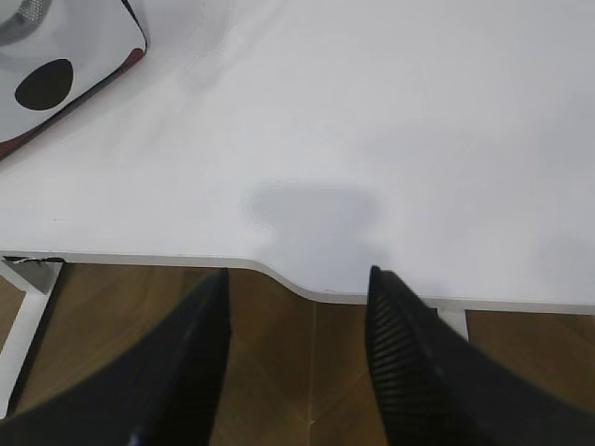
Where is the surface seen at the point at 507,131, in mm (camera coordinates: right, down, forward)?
(180, -79, 394)

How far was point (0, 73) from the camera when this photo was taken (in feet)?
1.16

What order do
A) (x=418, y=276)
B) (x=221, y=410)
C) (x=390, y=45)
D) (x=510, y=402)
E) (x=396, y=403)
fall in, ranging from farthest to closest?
(x=221, y=410) → (x=390, y=45) → (x=418, y=276) → (x=396, y=403) → (x=510, y=402)

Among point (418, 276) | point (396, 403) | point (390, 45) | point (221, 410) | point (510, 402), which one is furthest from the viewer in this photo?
point (221, 410)

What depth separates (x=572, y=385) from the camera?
1.00 m

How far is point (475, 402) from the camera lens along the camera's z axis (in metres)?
0.07

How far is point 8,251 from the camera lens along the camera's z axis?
1.151 feet

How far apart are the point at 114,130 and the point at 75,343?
3.009ft

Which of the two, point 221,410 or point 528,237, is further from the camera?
point 221,410

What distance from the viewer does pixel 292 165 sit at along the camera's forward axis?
15.11 inches

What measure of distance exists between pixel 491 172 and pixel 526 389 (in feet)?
1.09

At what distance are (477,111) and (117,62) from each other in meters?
0.34

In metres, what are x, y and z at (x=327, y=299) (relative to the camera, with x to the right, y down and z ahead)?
(0.021, 0.055, 0.333)

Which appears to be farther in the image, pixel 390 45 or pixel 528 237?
pixel 390 45

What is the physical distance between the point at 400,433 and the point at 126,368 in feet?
0.18

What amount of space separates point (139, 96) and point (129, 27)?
66 millimetres

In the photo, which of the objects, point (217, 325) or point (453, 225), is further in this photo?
point (453, 225)

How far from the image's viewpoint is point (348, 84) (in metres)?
0.43

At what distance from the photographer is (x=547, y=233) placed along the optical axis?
0.34 metres

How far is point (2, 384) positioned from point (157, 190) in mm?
995

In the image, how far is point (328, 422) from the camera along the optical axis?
3.412 feet

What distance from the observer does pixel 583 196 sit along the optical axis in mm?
358

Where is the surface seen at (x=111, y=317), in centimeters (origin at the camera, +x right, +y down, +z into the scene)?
(-47.0, 23.7, 118.3)
